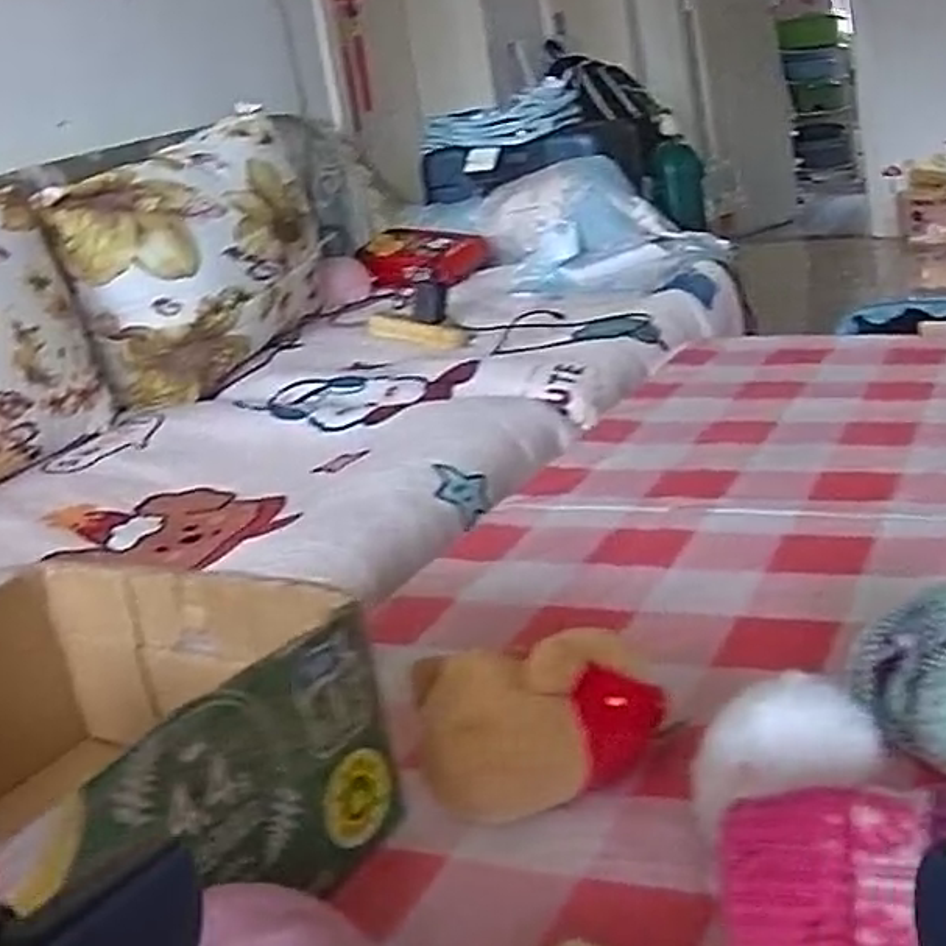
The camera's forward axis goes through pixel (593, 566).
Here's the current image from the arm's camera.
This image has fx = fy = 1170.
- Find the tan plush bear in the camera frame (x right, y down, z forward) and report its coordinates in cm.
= (-1.3, 5.5, 41.4)
